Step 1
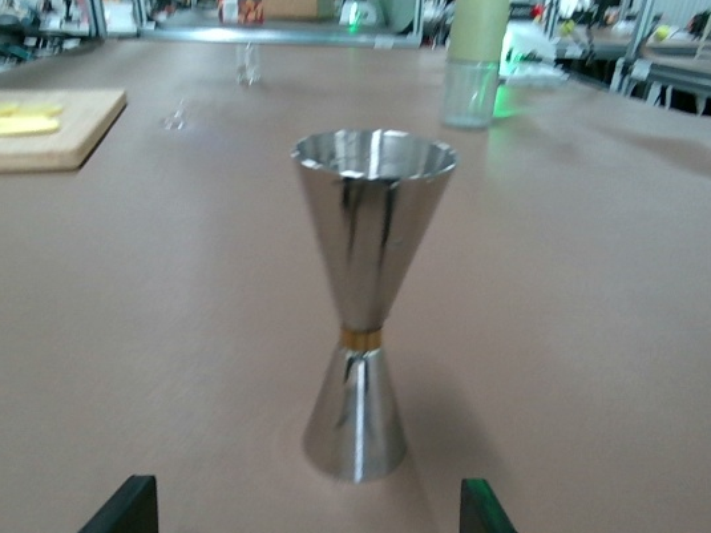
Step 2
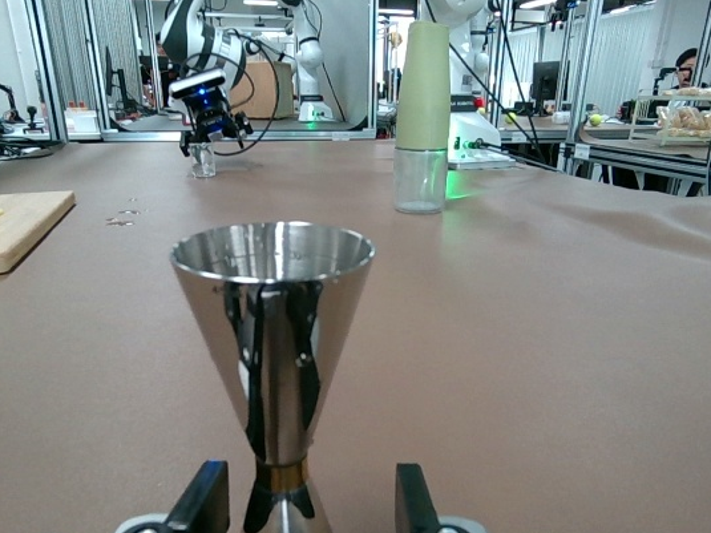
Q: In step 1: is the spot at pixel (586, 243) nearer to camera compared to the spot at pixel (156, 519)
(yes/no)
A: No.
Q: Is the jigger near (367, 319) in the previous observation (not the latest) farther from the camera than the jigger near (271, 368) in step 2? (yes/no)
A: Yes.
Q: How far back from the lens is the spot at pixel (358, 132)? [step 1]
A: 16.4 centimeters.
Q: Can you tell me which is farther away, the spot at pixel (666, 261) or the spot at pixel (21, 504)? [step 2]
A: The spot at pixel (666, 261).
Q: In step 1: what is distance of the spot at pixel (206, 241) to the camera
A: 35.5 centimeters.
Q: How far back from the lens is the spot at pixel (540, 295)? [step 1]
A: 30.9 centimeters.
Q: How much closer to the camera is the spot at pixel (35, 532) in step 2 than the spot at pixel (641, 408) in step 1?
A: 4.7 centimeters.
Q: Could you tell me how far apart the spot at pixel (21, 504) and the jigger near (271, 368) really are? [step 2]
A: 14.9 centimeters.
